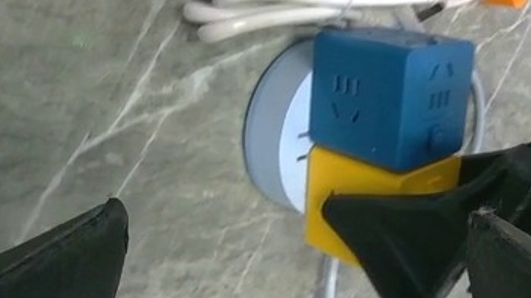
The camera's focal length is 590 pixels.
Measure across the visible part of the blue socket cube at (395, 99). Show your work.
Real size ≈ 8.0 cm
Opposite edges: (312, 90), (467, 108)
Apparent size = √((467 - 312)² + (108 - 90)²) = 156 px
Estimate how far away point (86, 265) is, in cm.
12.5
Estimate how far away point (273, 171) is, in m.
0.314
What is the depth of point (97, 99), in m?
0.254
